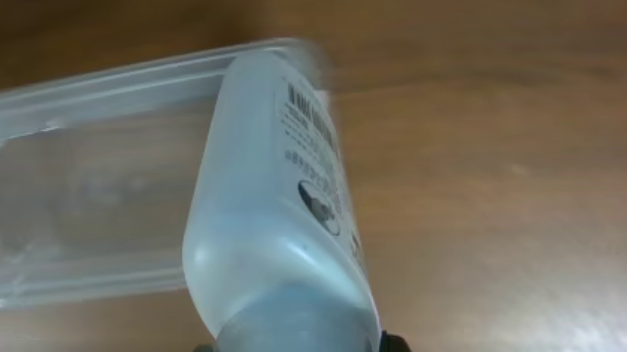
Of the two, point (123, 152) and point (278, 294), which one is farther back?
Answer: In this photo, of point (123, 152) and point (278, 294), the more distant one is point (123, 152).
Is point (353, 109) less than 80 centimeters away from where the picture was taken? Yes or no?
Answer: Yes
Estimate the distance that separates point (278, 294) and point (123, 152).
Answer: The real-world distance between point (278, 294) and point (123, 152) is approximately 33.1 centimeters.
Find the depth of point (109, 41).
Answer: The image puts point (109, 41) at a depth of 37.7 centimeters.
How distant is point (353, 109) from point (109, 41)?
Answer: Between point (109, 41) and point (353, 109), the distance is 20.1 centimeters.
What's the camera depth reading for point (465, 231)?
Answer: From the viewpoint of this photo, point (465, 231) is 36.6 centimeters away.
